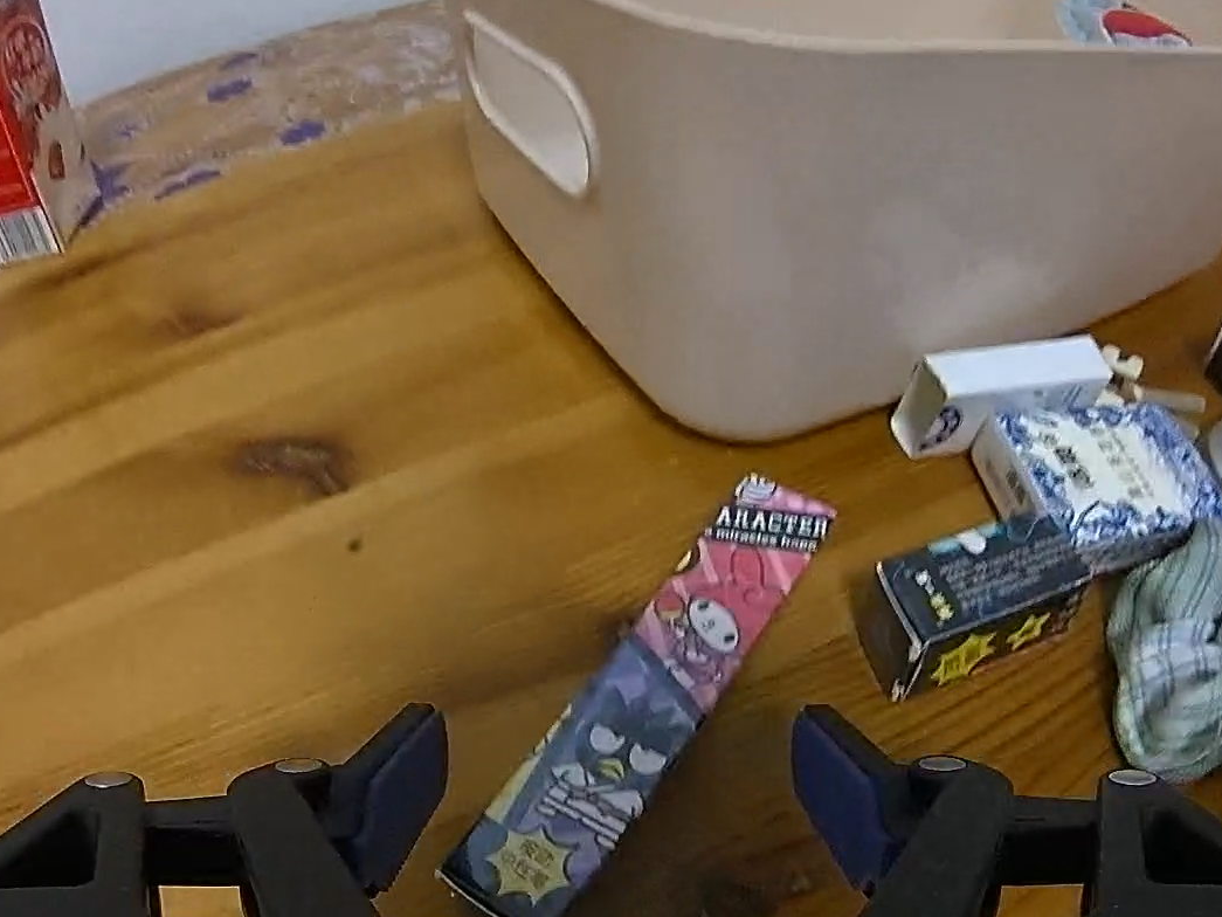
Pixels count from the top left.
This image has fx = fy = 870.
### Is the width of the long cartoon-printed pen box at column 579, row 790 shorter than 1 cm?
No.

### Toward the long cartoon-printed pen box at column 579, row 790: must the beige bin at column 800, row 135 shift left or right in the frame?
Left.

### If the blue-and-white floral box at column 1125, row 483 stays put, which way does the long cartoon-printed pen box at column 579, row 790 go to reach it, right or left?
Right.

